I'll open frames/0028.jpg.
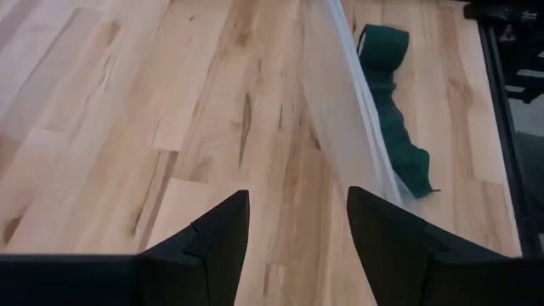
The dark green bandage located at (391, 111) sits 32.8 cm from the camera.
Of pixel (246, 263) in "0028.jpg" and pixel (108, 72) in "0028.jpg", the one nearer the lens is pixel (246, 263) in "0028.jpg".
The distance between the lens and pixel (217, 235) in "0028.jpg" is 6.6 cm.
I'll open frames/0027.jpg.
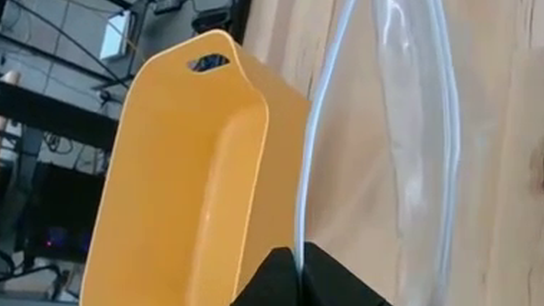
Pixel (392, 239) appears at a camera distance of 34.5 cm.
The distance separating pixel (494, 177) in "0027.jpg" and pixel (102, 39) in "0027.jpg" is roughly 319.3 cm.
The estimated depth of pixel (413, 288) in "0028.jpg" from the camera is 6.5 cm.
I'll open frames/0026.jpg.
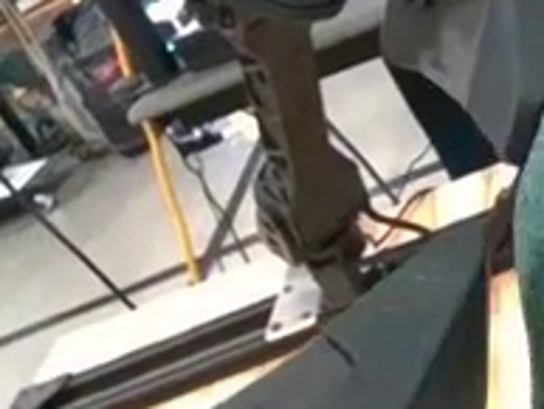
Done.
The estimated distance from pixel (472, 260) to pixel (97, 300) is 323.6 cm.
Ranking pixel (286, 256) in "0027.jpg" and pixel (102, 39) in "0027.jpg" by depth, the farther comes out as pixel (102, 39) in "0027.jpg".
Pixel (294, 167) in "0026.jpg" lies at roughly 70.3 cm from the camera.
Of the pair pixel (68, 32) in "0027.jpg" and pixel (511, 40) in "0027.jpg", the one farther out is pixel (68, 32) in "0027.jpg".
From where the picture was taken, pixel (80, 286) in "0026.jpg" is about 345.8 cm away.
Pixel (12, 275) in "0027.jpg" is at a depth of 245.6 cm.
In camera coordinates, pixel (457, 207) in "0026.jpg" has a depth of 86.5 cm.
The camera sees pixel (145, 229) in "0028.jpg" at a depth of 26.9 cm.
